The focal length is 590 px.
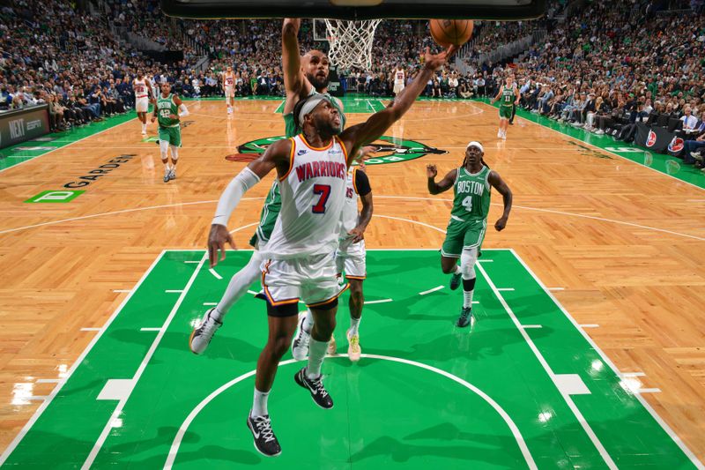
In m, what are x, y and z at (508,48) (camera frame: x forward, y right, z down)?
(34.22, 8.98, -10.73)

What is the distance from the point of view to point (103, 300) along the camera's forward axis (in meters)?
6.33

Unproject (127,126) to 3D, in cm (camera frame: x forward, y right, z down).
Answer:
(1920, -729, -351)

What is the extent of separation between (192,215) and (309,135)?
6489 millimetres

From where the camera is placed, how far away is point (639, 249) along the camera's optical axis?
8070 millimetres

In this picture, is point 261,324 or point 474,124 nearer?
point 261,324

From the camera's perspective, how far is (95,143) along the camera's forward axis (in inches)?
626

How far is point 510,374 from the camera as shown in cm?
501

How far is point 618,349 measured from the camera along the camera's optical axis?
5430 millimetres

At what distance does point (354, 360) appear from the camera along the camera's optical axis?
5188 millimetres

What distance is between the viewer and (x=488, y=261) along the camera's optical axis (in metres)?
7.56

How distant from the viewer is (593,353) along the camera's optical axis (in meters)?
5.35

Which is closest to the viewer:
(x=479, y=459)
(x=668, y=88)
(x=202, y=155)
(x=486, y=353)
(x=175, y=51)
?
(x=479, y=459)

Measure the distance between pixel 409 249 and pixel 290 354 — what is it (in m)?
3.09

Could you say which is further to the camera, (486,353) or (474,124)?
(474,124)

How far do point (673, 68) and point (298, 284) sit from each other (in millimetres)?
21540

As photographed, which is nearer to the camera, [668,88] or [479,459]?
[479,459]

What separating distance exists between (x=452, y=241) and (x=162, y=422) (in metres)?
3.23

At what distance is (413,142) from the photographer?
16.1m

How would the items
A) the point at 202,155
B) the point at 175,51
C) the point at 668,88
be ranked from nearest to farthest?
the point at 202,155 → the point at 668,88 → the point at 175,51

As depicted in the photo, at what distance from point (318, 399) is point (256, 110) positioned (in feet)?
66.3

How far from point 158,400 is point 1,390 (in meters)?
1.28

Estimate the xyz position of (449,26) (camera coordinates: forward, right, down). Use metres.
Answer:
(3.72, 0.61, -1.31)
